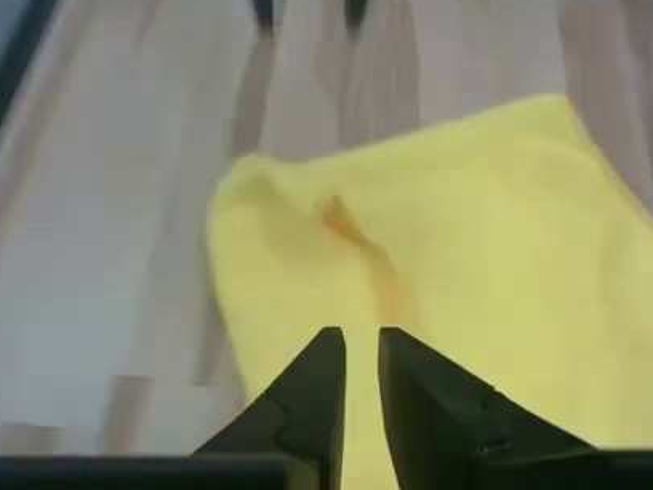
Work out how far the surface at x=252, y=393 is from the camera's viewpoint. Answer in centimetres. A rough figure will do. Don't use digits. twenty-three centimetres
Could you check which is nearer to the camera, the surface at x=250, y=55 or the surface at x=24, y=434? the surface at x=24, y=434
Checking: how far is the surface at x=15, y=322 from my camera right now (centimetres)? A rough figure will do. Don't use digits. twenty-four centimetres
